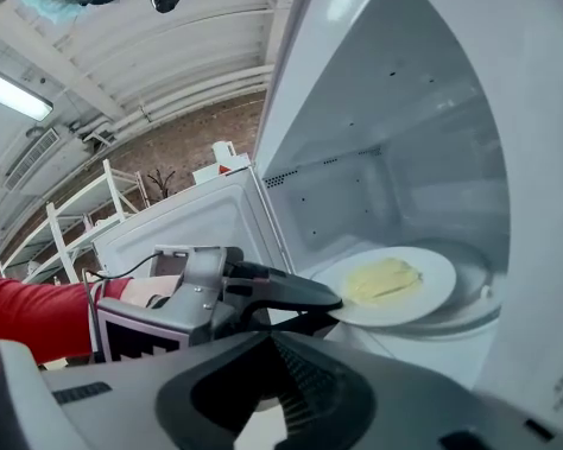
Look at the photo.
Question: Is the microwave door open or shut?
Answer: The microwave door is open.

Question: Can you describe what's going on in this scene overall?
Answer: A gripper holds the edge of a white plate with something pale yellow on it, at the opening of a white microwave. An arm in a red sleeve is visible on the left. Behind it are white shelves, a brick wall and a white ceiling with pipes and a light.

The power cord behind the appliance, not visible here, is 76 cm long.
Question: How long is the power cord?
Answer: 76 cm

Question: How much depth separates the point at [373, 297] from the point at [250, 84] in inches?
Answer: 64.6

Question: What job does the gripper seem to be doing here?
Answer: It seems to be moving a plate of food into or out of a microwave.

Question: Depth of the point at [137, 103] from the viewer in inches?
Answer: 61.7

Question: does the camera sit more than 4 inches from the white plate located at [429, 270]
Answer: Yep

Question: How far is it from the white plate located at [429, 270] over to the point at [137, 103] in inches?
Answer: 110.3

